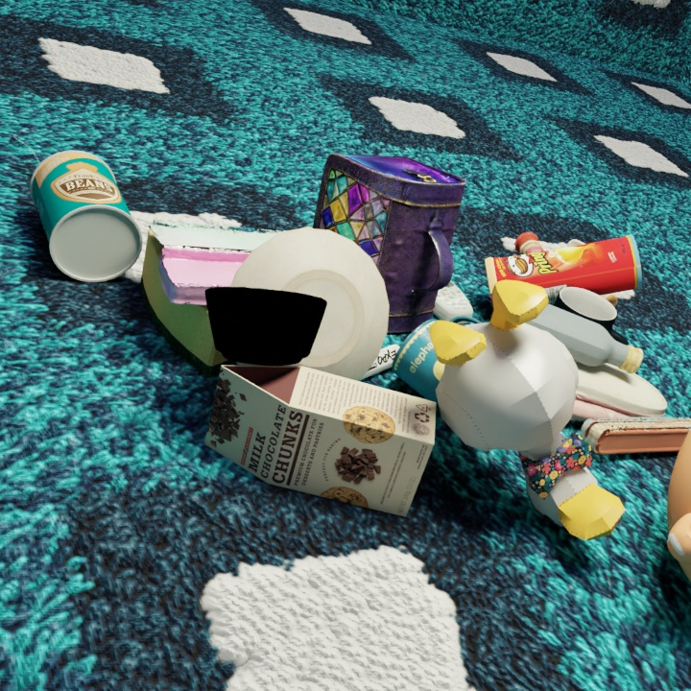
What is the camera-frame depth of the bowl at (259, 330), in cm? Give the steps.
Edge pixels: (206, 303), (324, 313)
Real size across the view ~ 11.5 cm
Size in pixels = sqrt((324 - 206)**2 + (313 - 303)**2) = 118 px
Focal length ~ 880 px
Depth = focal length * real size / size in pixels = 880 * 11.5 / 118 = 85.8 cm
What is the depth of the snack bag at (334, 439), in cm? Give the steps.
Edge pixels: (211, 404), (429, 458)
Real size across the view ~ 21.7 cm
Size in pixels = sqrt((429 - 211)**2 + (458 - 404)**2) = 225 px
Depth = focal length * real size / size in pixels = 880 * 21.7 / 225 = 84.9 cm
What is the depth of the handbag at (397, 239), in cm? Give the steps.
Edge pixels: (391, 156), (391, 334)
Real size across the view ~ 23.4 cm
Size in pixels = 334 - 156 = 178 px
Depth = focal length * real size / size in pixels = 880 * 23.4 / 178 = 115.7 cm
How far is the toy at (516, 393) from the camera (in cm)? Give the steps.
Edge pixels: (495, 285), (595, 538)
Real size across the view ~ 27.5 cm
Size in pixels = sqrt((595 - 495)**2 + (538 - 285)**2) = 272 px
Depth = focal length * real size / size in pixels = 880 * 27.5 / 272 = 89.0 cm
